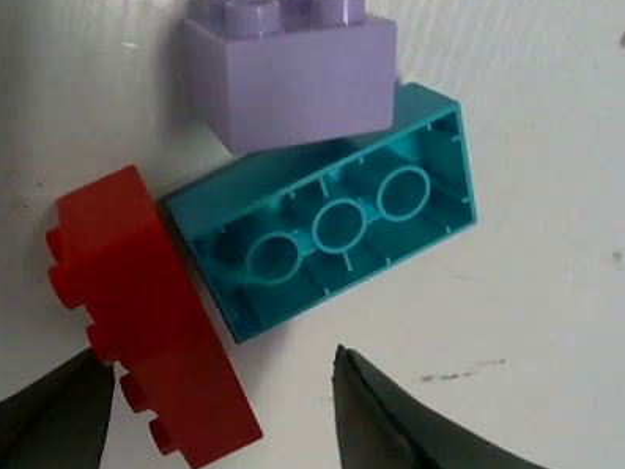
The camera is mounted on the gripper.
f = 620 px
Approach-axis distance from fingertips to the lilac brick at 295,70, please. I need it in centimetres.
1.3 cm
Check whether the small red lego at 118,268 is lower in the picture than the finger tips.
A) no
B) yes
A
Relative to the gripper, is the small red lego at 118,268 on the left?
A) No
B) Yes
B
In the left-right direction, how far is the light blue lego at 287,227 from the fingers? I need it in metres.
Right 0.015 m
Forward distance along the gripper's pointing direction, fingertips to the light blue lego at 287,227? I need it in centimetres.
1.4 cm
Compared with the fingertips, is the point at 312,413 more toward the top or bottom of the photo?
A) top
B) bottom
B
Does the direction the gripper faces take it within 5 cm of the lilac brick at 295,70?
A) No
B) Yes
A
